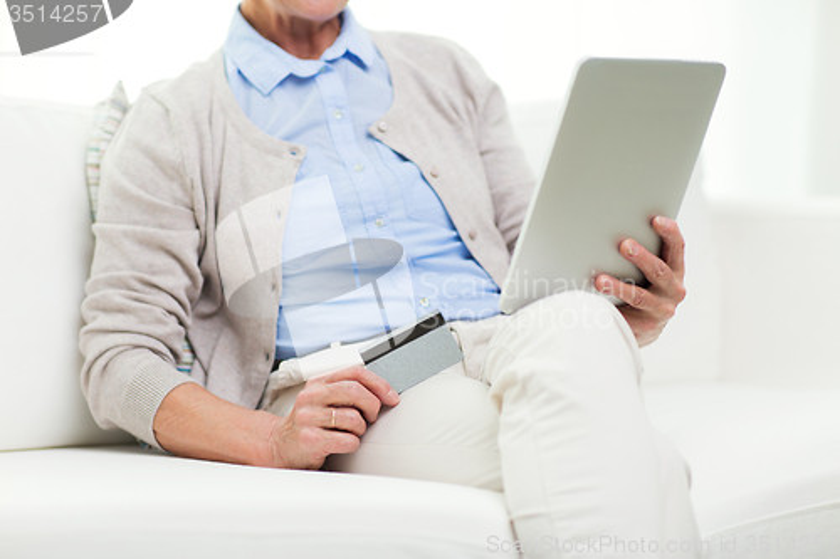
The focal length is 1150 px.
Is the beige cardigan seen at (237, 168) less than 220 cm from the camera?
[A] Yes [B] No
A
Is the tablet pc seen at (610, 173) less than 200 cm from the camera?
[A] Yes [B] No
A
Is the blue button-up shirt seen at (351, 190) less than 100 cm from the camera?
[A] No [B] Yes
A
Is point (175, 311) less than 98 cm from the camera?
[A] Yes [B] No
B
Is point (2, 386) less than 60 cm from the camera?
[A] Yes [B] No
B
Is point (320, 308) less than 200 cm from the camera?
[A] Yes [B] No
A
